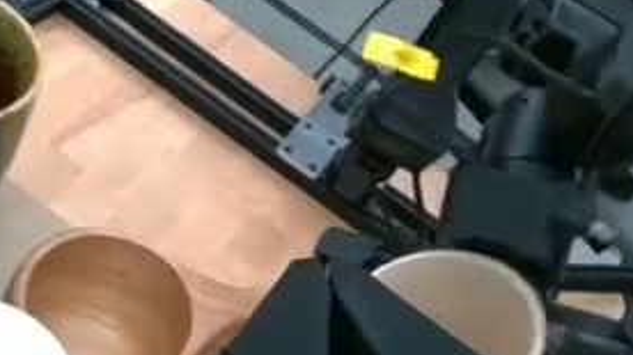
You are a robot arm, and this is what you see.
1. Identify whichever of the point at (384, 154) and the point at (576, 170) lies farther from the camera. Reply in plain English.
Depth comparison of the point at (384, 154) and the point at (576, 170): the farther is the point at (384, 154).
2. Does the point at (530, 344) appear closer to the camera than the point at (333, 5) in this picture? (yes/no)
Yes
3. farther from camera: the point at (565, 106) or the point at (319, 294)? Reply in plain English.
As for the point at (565, 106) and the point at (319, 294), the farther away is the point at (565, 106).
